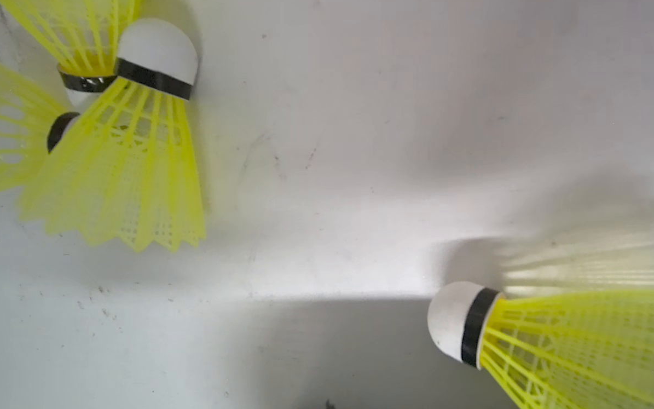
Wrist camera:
(1) what's the gap in depth from the surface at 468,52 to the surface at 343,161
Use millimetres. Digits only.
Solution: 30
(2) Straight-line distance, the surface at 114,259 to the surface at 239,215 in millimetres? Digits only.
Solution: 97
(3) Can you measure the surface at 217,306 to the surface at 166,104 in millimetres? Digits only.
Solution: 95
(4) What's the camera's distance to the surface at 114,259 in millimetres? Digits only.
Solution: 230
(5) From the viewpoint of this shot, is the surface at 217,306 under 95 mm away?
Solution: Nope
(6) is the surface at 166,104 more distant from the lens than the surface at 556,168
Solution: Yep
(7) How far away from the viewer does the surface at 239,215 sit in millimetres? Digits only.
Solution: 177
